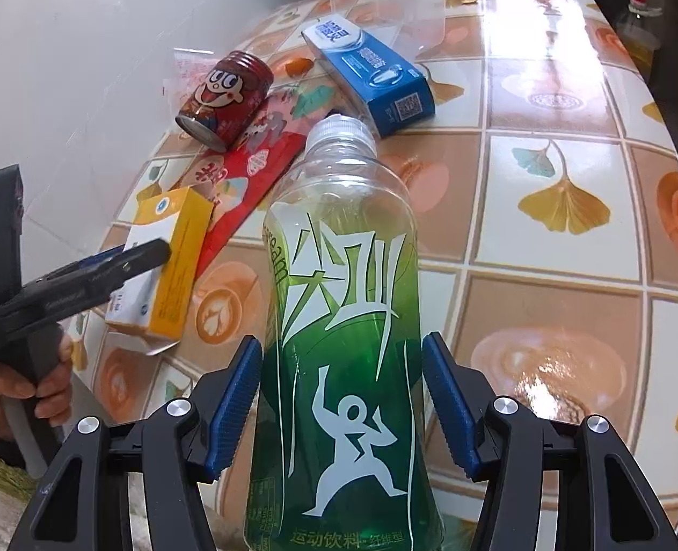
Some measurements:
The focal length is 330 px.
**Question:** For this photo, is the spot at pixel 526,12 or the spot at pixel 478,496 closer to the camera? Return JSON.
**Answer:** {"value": "spot at pixel 478,496"}

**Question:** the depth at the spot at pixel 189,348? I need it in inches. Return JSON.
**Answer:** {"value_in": 8.4}

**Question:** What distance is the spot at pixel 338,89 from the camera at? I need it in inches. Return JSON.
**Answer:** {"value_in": 9.5}

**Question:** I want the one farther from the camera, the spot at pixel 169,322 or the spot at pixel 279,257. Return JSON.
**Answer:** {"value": "spot at pixel 169,322"}

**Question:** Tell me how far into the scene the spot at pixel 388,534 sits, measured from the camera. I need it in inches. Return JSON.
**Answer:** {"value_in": 2.7}

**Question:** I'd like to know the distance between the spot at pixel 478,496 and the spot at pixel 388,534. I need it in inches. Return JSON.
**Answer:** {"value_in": 2.5}

